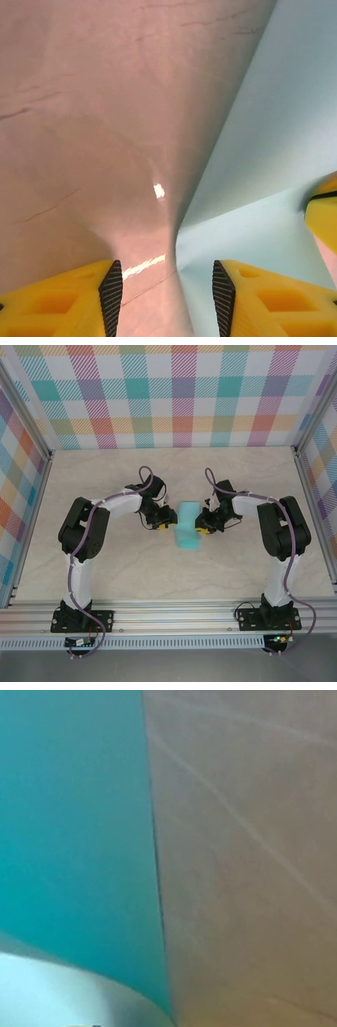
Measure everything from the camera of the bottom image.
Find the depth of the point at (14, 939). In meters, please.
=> 0.094 m.
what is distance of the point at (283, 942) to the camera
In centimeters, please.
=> 6.7 cm.
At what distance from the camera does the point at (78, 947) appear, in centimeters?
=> 8.7 cm.
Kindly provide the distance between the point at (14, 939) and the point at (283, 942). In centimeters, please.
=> 4.5 cm.
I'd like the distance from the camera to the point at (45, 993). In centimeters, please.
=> 10.0 cm.
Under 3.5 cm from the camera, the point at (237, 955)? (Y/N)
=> N.
